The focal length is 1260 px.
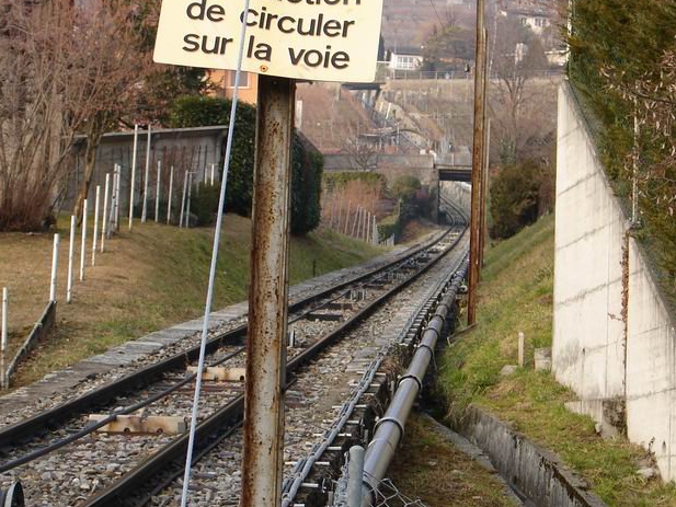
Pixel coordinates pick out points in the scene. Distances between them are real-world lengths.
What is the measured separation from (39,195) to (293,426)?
18642mm

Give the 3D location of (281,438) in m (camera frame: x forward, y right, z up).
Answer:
(5.97, -0.27, -0.87)

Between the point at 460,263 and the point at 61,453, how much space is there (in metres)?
40.4

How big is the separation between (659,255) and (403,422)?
2768 mm

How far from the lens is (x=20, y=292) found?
2288 cm

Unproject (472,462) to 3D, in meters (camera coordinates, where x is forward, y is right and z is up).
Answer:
(13.15, 1.39, -2.17)

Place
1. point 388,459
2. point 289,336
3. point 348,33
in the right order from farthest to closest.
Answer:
1. point 289,336
2. point 388,459
3. point 348,33

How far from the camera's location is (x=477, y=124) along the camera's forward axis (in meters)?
25.5

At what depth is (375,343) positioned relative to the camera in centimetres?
2132

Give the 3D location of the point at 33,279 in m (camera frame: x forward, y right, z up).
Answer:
(24.32, -5.90, -0.51)

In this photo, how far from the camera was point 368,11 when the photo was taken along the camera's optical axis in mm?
5626

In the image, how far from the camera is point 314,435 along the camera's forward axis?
1307cm

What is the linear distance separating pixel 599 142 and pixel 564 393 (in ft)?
9.47

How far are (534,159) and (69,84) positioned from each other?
30.4 meters

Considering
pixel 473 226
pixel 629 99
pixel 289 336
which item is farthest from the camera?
pixel 473 226

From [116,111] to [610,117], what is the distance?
2114 centimetres

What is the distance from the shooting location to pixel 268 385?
5909 millimetres

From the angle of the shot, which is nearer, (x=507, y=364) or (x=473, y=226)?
(x=507, y=364)

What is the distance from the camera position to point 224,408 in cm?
1381

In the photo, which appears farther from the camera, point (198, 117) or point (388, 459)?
point (198, 117)

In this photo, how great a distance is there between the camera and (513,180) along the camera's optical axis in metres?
48.8

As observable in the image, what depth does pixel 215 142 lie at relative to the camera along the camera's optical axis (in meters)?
42.7

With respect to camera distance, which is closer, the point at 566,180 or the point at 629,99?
the point at 629,99
